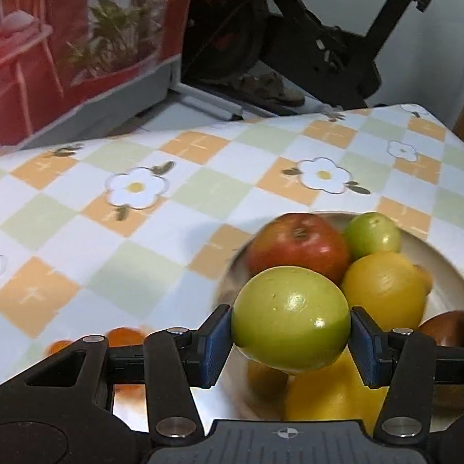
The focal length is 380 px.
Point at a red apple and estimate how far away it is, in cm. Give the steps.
Position in the image: (296, 244)
Endpoints: (252, 241), (348, 251)
Size in pixels = sqrt((348 - 252)^2 + (251 - 241)^2) = 97 px
Actual size: about 6.2 cm
Distance from the camera = focal length * actual size / size in pixels = 380 * 6.2 / 97 = 24.3 cm
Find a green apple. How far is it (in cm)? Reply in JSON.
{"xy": [290, 323], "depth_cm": 12.9}
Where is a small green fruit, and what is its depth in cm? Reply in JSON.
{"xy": [372, 233], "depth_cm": 26.8}
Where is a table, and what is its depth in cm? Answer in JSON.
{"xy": [65, 226], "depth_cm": 28.0}
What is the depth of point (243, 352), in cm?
13.7
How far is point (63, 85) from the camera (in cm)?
79.2
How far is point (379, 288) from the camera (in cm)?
22.5
